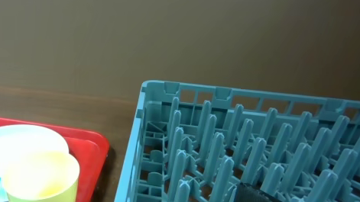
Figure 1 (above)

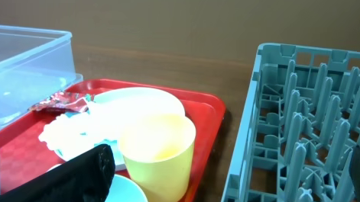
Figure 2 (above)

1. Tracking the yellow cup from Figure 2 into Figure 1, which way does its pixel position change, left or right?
left
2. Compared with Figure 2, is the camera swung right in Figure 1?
yes
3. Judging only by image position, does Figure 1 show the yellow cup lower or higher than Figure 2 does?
lower
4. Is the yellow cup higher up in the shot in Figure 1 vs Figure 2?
no
